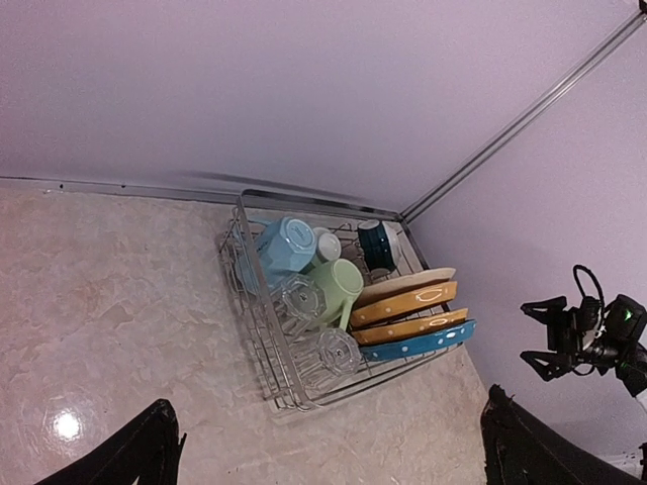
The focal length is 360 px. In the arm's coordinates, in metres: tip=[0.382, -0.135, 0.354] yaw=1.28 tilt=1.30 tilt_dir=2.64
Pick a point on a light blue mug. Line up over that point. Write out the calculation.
Light blue mug: pixel (286, 245)
Going straight down, the gripper lands at: (136, 471)
Offset right in the image ≈ 0.095 m
Offset up in the image ≈ 0.284 m
Image right, in the arm's axes = (cos(yaw), sin(yaw)) = (cos(1.28), sin(1.28)) = (0.287, 0.958)
Image up, in the arm's axes = (-sin(yaw), cos(yaw)) = (-0.958, 0.287)
Move = offset right × image right + offset up × image up = 0.095 × (0.287, 0.958) + 0.284 × (-0.958, 0.287) = (-0.245, 0.173) m
Target = tip + move = (0.382, -0.135) + (-0.245, 0.173) = (0.137, 0.038) m
Length of the move = √((-0.245)² + 0.173²) = 0.300 m
Already lined up (within 0.02 m)? 0.300 ≥ 0.02, so no
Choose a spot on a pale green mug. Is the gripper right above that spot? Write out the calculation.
Pale green mug: pixel (338, 277)
Going straight down, the gripper lands at: (136, 471)
Offset right in the image ≈ 0.180 m
Offset up in the image ≈ 0.274 m
Image right, in the arm's axes = (cos(yaw), sin(yaw)) = (cos(1.28), sin(1.28)) = (0.287, 0.958)
Image up, in the arm's axes = (-sin(yaw), cos(yaw)) = (-0.958, 0.287)
Move = offset right × image right + offset up × image up = 0.180 × (0.287, 0.958) + 0.274 × (-0.958, 0.287) = (-0.211, 0.251) m
Target = tip + move = (0.382, -0.135) + (-0.211, 0.251) = (0.171, 0.116) m
Length of the move = √((-0.211)² + 0.251²) = 0.328 m
Lined up (within 0.02 m)? 0.328 ≥ 0.02, so no
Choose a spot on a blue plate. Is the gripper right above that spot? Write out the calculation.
Blue plate: pixel (430, 343)
Going straight down, the gripper lands at: (136, 471)
Offset right in the image ≈ 0.313 m
Offset up in the image ≈ 0.196 m
Image right, in the arm's axes = (cos(yaw), sin(yaw)) = (cos(1.28), sin(1.28)) = (0.287, 0.958)
Image up, in the arm's axes = (-sin(yaw), cos(yaw)) = (-0.958, 0.287)
Move = offset right × image right + offset up × image up = 0.313 × (0.287, 0.958) + 0.196 × (-0.958, 0.287) = (-0.098, 0.356) m
Target = tip + move = (0.382, -0.135) + (-0.098, 0.356) = (0.284, 0.221) m
Length of the move = √((-0.098)² + 0.356²) = 0.369 m
Lined up (within 0.02 m)? 0.369 ≥ 0.02, so no
